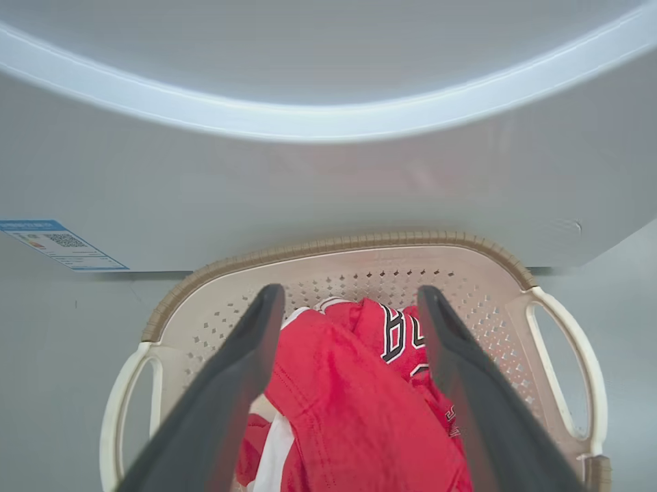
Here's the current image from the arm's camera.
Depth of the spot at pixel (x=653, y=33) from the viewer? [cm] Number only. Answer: 12.7
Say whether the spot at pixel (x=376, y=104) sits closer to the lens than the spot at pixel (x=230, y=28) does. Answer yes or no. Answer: no
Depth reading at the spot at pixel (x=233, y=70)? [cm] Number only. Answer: 16.8
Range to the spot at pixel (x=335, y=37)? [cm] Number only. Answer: 14.7
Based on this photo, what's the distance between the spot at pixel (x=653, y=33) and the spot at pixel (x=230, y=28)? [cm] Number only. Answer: 18.0
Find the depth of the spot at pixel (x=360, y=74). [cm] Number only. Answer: 16.4
